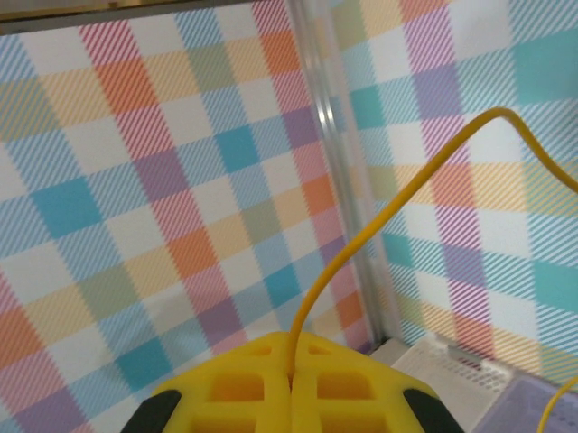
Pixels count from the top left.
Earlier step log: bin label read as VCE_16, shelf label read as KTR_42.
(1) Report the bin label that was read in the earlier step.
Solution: VCE_16
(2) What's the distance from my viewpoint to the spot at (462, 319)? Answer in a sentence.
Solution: The range from the camera to the spot at (462, 319) is 788mm.
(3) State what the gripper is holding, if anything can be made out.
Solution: No held object can be made out
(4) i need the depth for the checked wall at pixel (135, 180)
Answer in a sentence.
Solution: Relative to the camera, the checked wall at pixel (135, 180) sits at a depth of 678mm.
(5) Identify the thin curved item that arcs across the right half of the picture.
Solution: A yellow cord or cable
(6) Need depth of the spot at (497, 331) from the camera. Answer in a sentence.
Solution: Measured from the camera, the spot at (497, 331) is 723mm away.
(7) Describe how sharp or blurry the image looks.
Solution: Slightly soft and grainy
